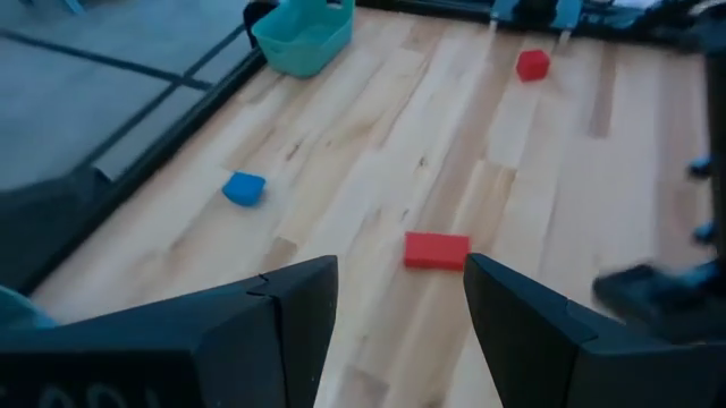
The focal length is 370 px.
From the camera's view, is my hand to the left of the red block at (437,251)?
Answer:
Yes
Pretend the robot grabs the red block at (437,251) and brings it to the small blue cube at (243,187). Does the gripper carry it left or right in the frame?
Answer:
left
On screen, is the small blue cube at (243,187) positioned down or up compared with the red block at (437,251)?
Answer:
up
